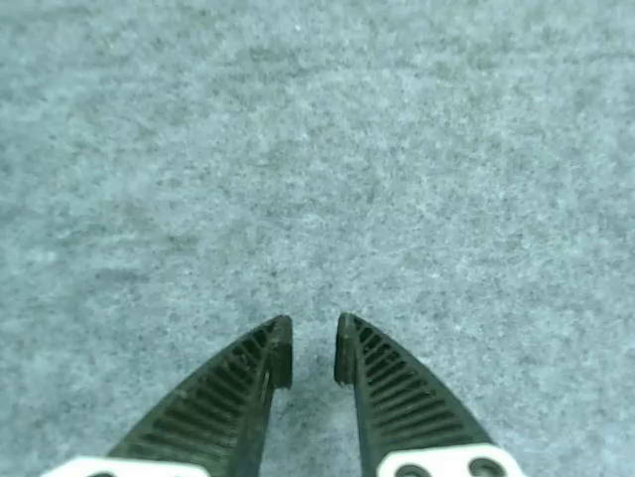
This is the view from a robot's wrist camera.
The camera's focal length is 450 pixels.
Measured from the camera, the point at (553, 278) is 18 centimeters away.
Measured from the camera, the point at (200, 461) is 8 centimeters away.
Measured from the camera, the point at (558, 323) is 18 centimeters away.
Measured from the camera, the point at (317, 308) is 17 centimeters away.
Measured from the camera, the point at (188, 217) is 18 centimeters away.
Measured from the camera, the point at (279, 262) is 18 centimeters away.
